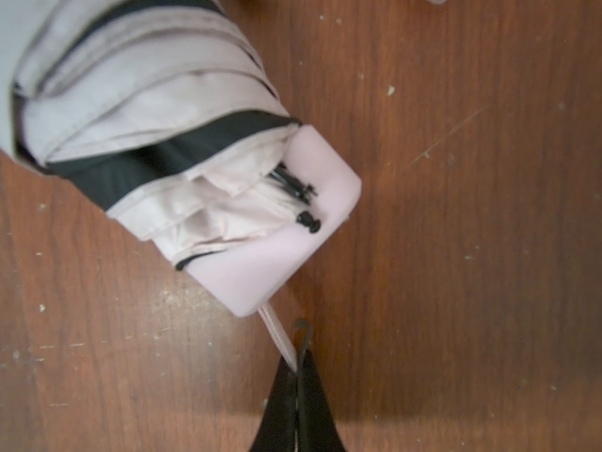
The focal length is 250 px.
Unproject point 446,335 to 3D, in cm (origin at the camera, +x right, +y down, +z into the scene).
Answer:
(5.4, 3.8, 9.3)

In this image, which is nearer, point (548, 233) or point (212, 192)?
point (212, 192)

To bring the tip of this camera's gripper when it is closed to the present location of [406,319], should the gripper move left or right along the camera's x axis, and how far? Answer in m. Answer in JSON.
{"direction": "right", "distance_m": 0.038}

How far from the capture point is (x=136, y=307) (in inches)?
3.91

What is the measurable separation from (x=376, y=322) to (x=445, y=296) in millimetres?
26

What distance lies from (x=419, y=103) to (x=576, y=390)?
0.115 meters

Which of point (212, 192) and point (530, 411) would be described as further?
point (530, 411)

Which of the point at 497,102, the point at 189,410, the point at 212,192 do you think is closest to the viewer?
the point at 212,192

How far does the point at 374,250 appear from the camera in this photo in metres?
0.090

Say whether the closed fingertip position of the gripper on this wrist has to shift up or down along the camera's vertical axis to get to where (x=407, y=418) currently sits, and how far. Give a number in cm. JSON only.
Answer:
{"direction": "down", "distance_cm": 2.0}

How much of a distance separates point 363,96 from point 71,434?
0.574 feet

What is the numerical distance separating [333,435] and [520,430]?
8.8cm

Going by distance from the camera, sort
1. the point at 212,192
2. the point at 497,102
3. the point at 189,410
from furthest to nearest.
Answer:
1. the point at 189,410
2. the point at 497,102
3. the point at 212,192

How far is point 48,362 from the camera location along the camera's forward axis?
10.6 centimetres

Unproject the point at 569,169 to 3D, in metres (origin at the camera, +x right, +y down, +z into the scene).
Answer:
(0.089, -0.017, 0.083)

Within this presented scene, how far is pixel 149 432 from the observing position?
0.108 meters

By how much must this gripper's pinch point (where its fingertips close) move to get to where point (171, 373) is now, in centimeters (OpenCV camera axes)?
(-5.4, 0.6, 0.7)

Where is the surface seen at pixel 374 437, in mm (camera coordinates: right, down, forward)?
(30, 78, 101)

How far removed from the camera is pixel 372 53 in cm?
8.1

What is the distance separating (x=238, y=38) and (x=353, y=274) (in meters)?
0.075

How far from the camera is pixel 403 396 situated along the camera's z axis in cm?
9.8

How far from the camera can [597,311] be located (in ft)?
0.293

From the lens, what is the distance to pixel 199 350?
100mm

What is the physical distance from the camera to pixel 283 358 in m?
0.090

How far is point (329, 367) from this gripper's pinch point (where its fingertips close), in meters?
0.010

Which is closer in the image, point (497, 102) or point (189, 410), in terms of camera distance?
point (497, 102)
